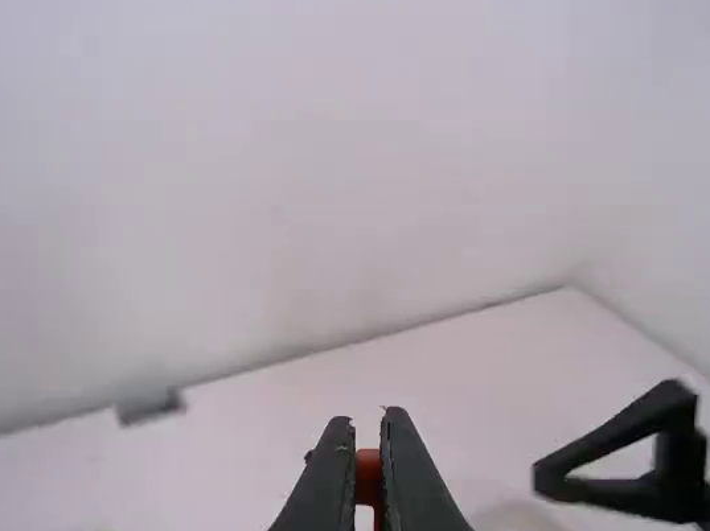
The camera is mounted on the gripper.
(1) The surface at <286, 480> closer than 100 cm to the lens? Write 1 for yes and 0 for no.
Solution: 1
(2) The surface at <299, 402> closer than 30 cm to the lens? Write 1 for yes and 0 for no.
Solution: 0
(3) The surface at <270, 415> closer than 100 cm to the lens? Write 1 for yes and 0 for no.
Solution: 1
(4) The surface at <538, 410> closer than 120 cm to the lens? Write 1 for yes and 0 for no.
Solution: 1
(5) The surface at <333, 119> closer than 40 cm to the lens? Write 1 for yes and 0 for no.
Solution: 0
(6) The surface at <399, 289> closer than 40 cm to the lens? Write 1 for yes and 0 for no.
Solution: 0
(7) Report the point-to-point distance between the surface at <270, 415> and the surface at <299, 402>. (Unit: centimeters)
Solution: Close to 3.8 cm.
